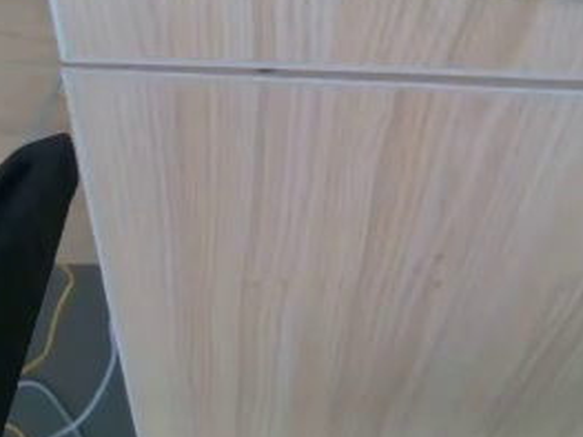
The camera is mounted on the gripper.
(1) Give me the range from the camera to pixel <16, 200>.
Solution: 4 in
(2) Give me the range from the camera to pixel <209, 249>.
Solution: 18 in
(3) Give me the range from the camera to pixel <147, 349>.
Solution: 21 in
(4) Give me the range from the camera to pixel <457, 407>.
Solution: 23 in
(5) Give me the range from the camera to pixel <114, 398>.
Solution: 43 in
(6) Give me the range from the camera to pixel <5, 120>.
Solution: 40 in
